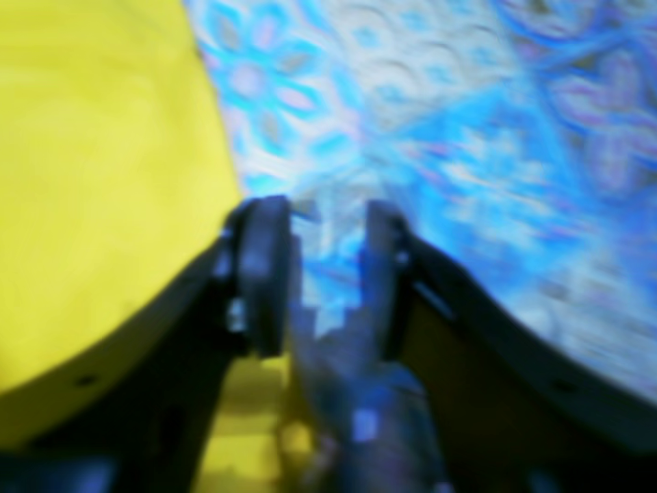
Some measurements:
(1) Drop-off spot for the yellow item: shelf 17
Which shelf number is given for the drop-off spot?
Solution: The drop-off spot is shelf 17.
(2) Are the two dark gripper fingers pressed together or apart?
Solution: Apart, with a gap between them
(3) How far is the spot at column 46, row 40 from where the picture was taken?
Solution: 14.1 cm.
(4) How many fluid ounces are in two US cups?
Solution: 16 fluid ounces
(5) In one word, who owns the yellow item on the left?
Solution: Unknown
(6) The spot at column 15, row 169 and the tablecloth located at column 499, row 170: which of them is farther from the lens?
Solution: The tablecloth located at column 499, row 170.
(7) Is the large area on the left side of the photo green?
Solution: No, it's yellow
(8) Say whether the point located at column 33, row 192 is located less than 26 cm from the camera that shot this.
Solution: Yep.
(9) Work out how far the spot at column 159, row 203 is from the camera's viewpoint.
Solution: 14.4 cm.
